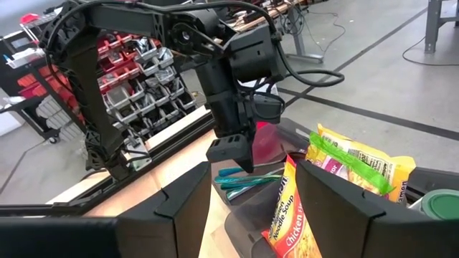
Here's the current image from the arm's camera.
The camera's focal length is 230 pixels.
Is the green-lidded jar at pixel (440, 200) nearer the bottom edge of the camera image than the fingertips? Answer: yes
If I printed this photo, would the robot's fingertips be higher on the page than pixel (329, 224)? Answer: yes
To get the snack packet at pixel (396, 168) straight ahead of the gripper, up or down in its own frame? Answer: down
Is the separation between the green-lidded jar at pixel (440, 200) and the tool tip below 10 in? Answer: yes
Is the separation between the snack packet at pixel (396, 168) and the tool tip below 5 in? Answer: no
